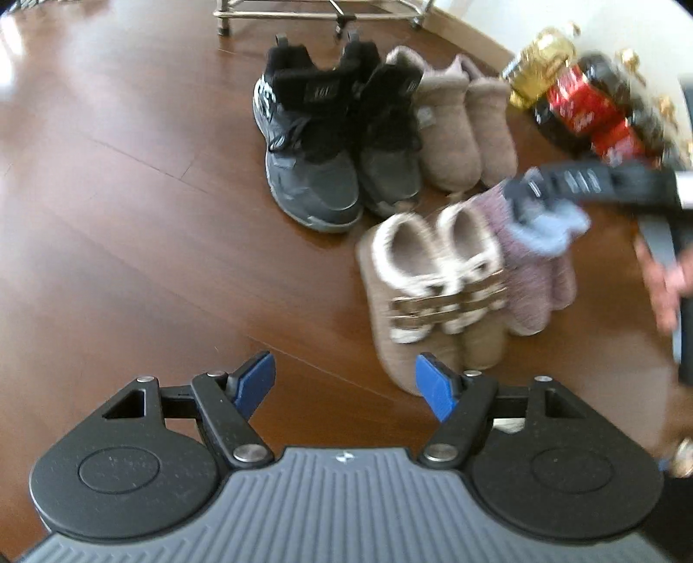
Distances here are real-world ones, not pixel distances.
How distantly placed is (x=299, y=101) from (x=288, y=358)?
314mm

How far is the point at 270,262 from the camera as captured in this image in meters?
0.38

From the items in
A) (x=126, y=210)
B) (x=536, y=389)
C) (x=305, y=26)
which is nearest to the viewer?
(x=536, y=389)

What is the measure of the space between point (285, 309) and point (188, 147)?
0.26m

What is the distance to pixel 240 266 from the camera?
372 millimetres

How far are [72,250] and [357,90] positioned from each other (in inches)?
17.00

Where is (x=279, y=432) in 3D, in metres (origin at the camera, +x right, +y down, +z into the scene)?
(-0.083, 0.173, 0.352)

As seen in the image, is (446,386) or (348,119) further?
(348,119)

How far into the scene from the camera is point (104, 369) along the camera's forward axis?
298 millimetres

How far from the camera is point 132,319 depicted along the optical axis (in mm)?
322

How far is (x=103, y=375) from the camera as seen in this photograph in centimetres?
29.6

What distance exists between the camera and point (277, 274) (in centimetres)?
38.4

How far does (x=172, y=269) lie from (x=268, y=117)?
0.781 ft

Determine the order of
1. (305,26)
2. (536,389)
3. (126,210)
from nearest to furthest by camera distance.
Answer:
(536,389)
(126,210)
(305,26)

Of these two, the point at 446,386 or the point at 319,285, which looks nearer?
the point at 446,386

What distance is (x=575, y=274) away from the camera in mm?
547

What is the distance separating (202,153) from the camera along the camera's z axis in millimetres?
382

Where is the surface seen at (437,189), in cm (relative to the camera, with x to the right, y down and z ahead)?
(13.8, -15.1, 47.6)

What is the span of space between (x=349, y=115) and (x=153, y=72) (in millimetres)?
352

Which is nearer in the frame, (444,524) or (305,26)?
(444,524)

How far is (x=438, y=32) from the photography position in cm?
58.6

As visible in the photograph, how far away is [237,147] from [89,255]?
250 millimetres

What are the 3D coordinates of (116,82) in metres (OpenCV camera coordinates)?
(-0.394, -0.346, 0.357)
